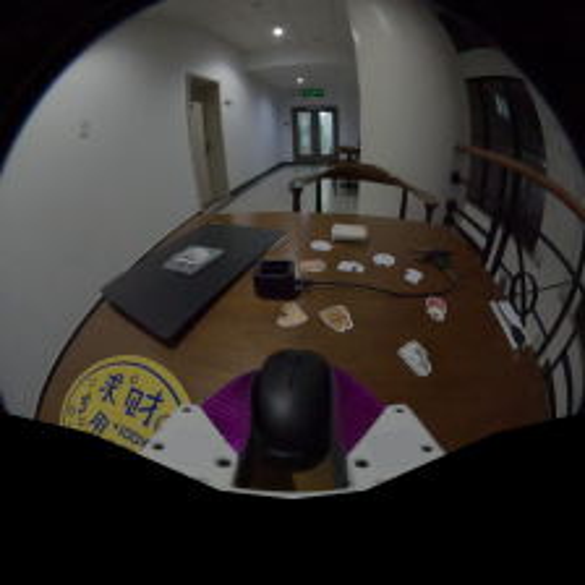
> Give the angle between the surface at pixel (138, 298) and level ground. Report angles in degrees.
3°.
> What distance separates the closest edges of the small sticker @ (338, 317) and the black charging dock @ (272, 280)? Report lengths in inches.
1.7 inches.
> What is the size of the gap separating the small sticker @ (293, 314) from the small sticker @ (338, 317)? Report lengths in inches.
0.7 inches.
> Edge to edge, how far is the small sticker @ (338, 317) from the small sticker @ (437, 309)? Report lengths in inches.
4.3 inches.
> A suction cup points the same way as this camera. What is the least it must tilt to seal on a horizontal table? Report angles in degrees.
51°.
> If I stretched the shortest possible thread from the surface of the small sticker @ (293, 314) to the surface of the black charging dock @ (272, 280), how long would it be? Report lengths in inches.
0.4 inches.
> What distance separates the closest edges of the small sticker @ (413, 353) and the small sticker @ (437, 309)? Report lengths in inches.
2.1 inches.
